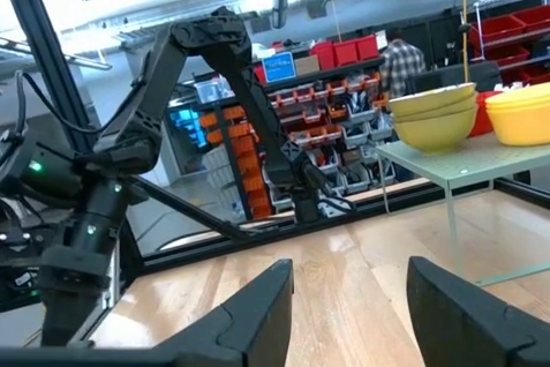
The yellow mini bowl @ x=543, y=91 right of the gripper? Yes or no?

yes

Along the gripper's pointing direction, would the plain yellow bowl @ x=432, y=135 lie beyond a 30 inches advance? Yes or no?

no

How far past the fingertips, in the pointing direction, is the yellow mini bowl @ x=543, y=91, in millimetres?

about 326 millimetres

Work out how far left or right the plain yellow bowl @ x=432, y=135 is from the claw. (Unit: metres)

right 0.15 metres

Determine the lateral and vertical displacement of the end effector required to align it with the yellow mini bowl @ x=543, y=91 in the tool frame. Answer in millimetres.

right 242 millimetres / up 33 millimetres

